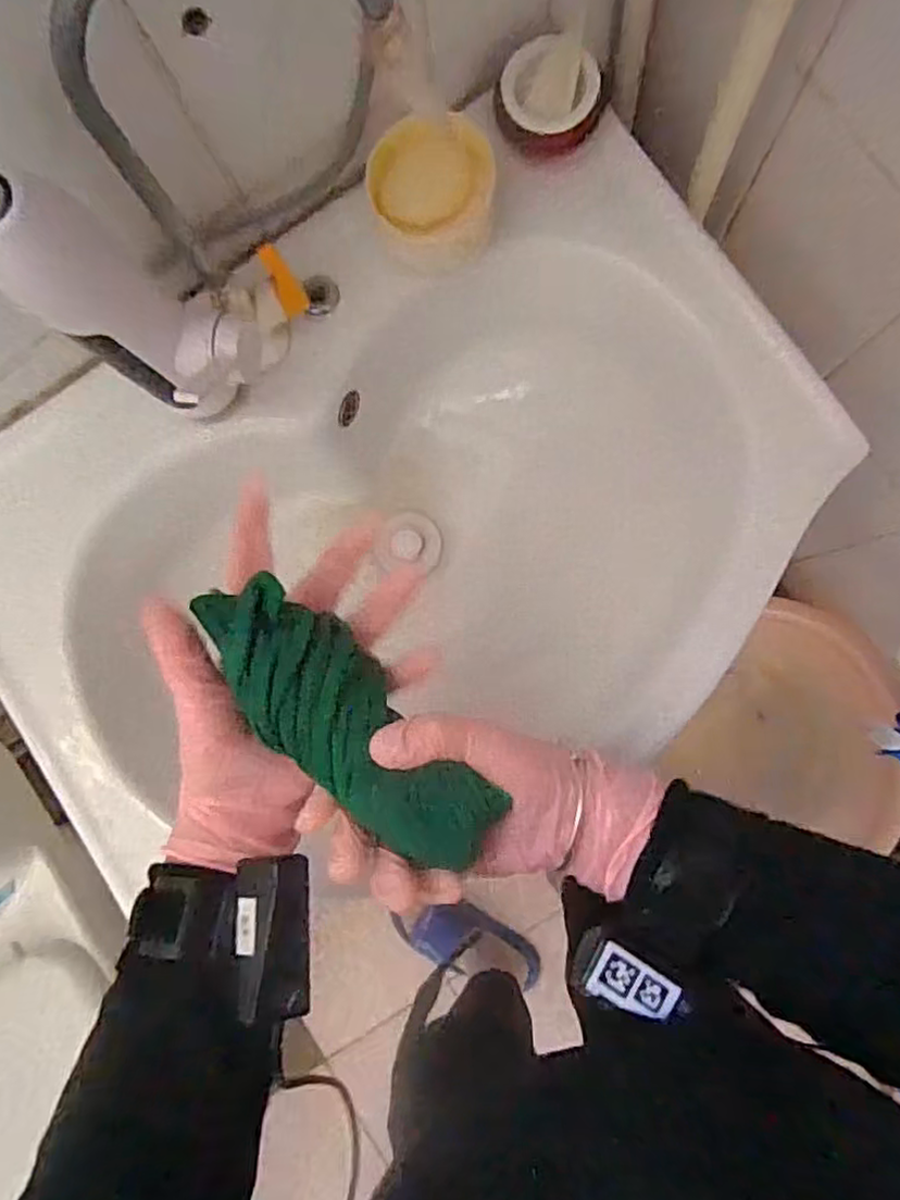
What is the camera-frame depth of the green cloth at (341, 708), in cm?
33.9
